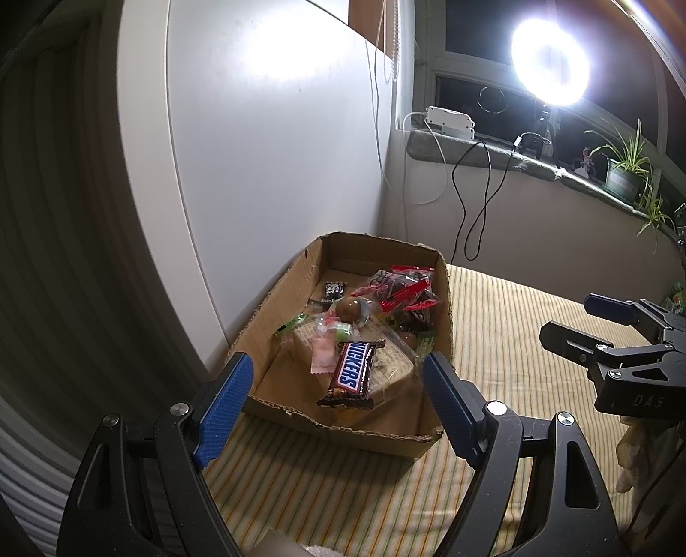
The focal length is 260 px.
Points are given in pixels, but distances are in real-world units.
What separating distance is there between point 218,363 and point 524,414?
0.309 metres

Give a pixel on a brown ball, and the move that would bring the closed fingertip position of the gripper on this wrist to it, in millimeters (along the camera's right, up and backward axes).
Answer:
(347, 309), offset (10, 11, -119)

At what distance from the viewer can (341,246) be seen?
1.202 feet

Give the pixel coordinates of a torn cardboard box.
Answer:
(279, 296)

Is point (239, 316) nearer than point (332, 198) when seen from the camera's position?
Yes

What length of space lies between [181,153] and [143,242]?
0.204 ft

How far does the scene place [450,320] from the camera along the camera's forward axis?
0.735ft

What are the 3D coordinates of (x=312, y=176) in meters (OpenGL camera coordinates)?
(-0.032, 0.138, -0.317)

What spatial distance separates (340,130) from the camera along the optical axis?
1.142 ft

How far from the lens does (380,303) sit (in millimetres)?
227

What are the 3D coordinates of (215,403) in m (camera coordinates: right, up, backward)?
(-0.041, -0.040, -0.075)

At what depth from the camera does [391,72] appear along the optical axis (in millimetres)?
474

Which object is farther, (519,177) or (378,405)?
(519,177)

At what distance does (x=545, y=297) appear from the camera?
1.122 feet

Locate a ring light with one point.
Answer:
(549, 69)

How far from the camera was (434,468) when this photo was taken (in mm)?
167

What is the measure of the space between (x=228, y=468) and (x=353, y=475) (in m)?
0.101

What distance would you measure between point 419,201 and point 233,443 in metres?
0.687

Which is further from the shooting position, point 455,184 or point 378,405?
point 455,184

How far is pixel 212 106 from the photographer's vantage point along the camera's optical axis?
142 millimetres
